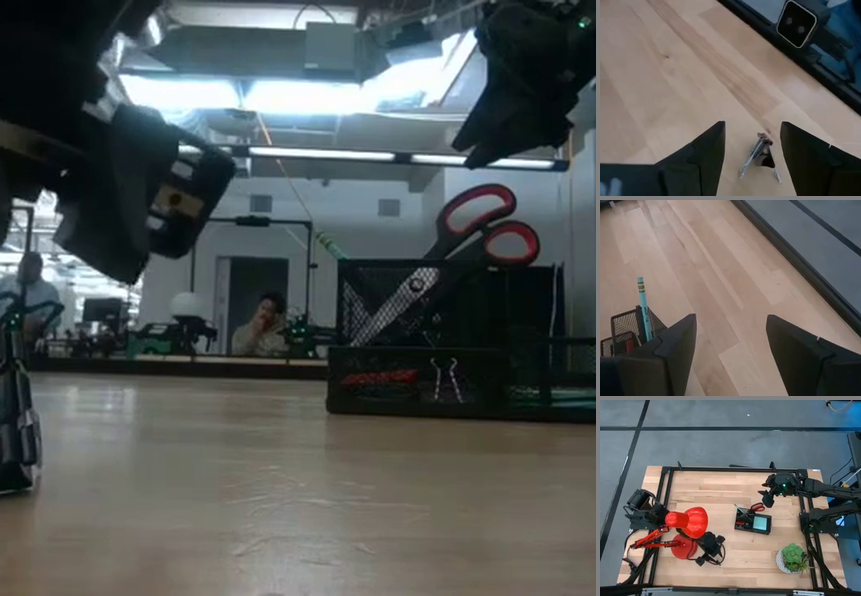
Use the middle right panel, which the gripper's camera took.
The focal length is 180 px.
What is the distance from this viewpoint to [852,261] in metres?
1.588

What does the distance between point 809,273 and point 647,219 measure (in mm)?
442

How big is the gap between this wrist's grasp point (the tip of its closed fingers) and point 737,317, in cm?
23.8

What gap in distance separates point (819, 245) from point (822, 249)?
55mm

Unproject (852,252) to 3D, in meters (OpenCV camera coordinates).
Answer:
(1.061, -0.399, 1.637)

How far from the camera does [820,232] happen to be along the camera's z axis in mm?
1758

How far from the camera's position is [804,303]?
36.7cm

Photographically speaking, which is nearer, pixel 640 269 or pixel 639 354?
pixel 639 354

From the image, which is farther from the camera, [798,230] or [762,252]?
[798,230]

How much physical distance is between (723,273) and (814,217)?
1.872 meters

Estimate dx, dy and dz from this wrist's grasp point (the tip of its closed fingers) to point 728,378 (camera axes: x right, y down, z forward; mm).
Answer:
(-5, 114, 182)

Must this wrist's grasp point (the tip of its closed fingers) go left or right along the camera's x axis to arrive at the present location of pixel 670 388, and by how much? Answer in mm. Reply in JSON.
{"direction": "left", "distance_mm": 23}

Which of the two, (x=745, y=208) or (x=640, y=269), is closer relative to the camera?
(x=640, y=269)

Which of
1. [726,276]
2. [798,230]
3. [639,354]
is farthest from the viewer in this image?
[798,230]

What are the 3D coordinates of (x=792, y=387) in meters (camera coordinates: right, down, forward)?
(0.028, 0.040, 0.082)

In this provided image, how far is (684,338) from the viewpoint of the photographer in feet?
0.250

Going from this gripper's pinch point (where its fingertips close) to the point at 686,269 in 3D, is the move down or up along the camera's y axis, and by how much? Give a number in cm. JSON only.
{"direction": "up", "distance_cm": 8.5}

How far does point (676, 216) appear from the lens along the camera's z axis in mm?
485

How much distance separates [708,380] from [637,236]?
0.396 meters

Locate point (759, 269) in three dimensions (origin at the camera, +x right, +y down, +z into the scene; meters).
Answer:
(0.064, -0.066, 0.406)

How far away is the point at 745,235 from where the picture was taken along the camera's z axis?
1.492 ft

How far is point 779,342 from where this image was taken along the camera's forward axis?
0.093 m

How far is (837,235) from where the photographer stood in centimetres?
173.6

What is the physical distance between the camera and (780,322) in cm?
9.5

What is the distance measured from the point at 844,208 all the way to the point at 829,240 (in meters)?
0.548

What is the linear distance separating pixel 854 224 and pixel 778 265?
6.232 feet

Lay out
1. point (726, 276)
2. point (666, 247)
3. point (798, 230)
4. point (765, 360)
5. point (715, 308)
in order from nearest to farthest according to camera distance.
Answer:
1. point (765, 360)
2. point (715, 308)
3. point (726, 276)
4. point (666, 247)
5. point (798, 230)
